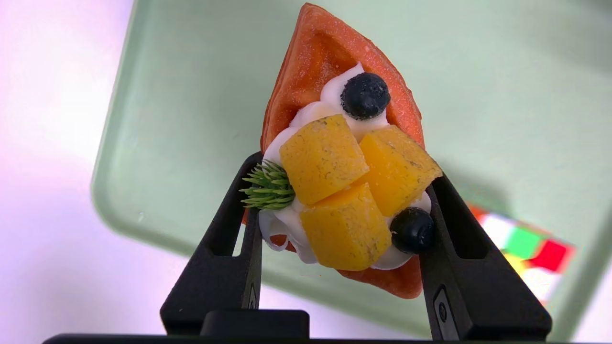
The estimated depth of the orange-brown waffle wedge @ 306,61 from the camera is 4 in.
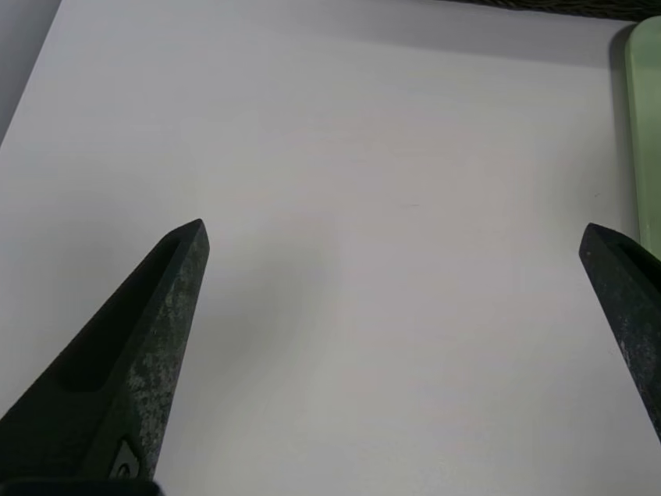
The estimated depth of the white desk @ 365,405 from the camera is 11 in.
